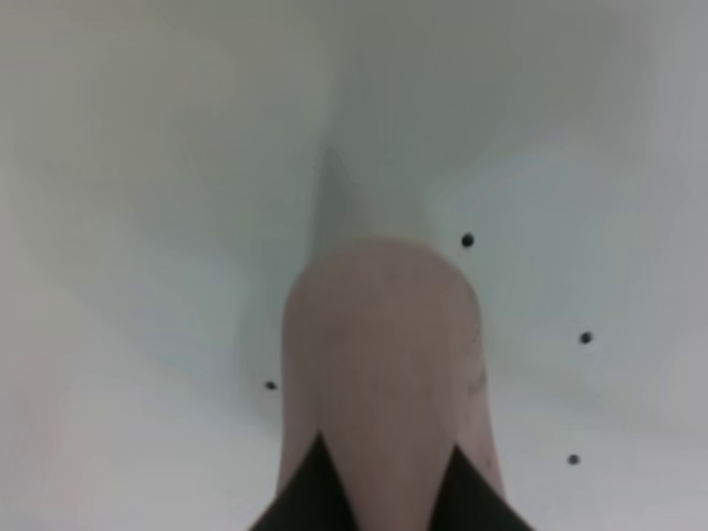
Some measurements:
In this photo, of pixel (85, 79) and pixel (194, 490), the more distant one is pixel (194, 490).
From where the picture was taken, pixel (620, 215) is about 6.3 inches away.
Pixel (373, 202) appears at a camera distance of 6.3 inches.
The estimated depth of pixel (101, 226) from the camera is 6.4 inches.
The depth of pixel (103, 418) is 6.9 inches.
